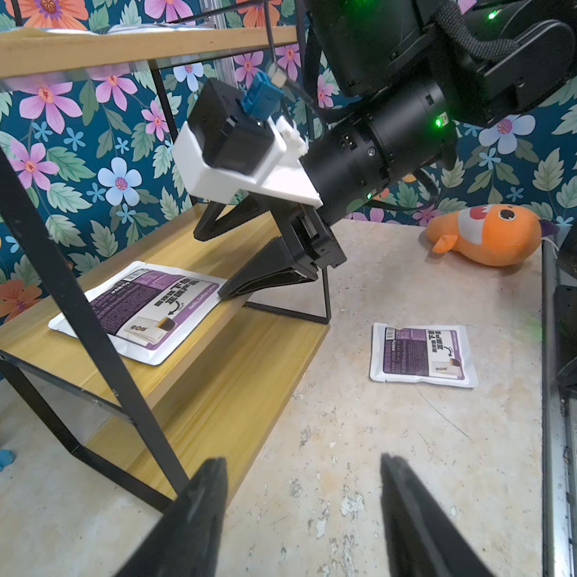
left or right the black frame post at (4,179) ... left
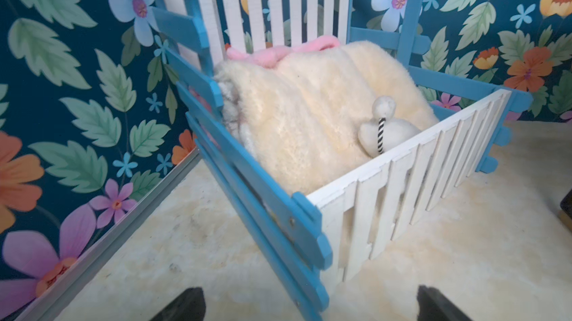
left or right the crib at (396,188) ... right
